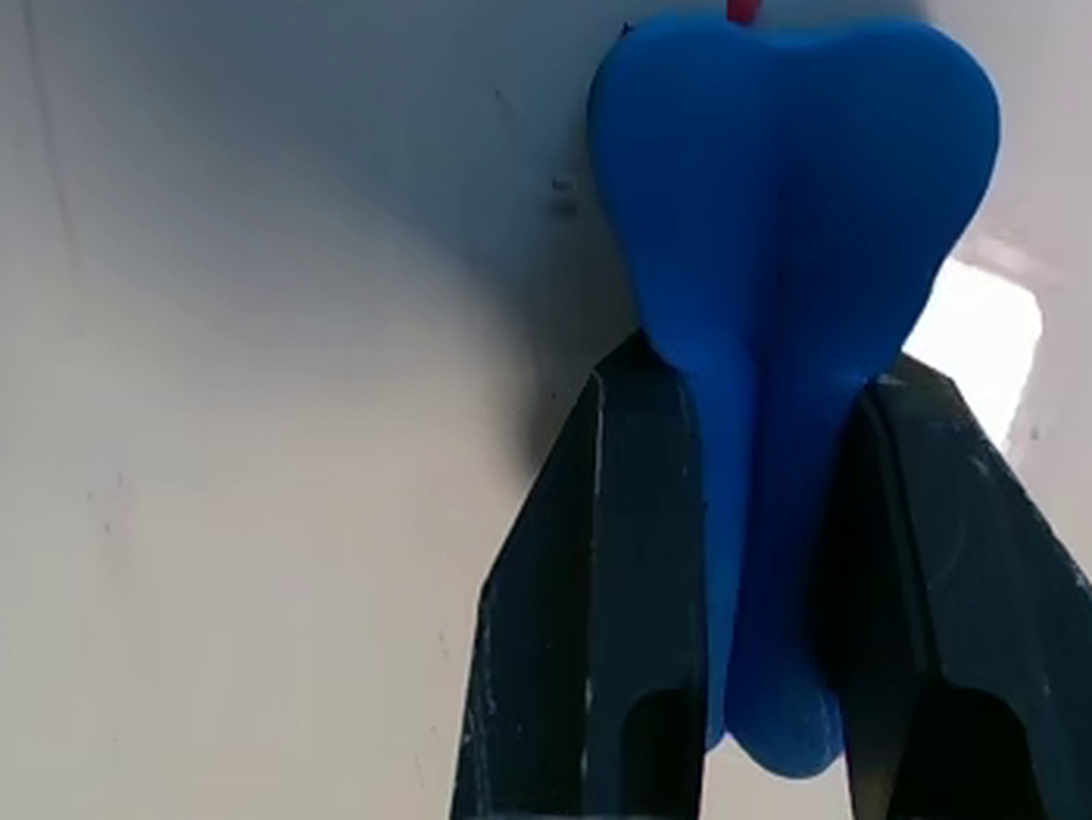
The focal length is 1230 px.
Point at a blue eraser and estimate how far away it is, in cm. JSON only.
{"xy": [790, 179], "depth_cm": 10.5}
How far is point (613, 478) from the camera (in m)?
0.093
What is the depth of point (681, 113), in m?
0.104
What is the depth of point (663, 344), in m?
0.108
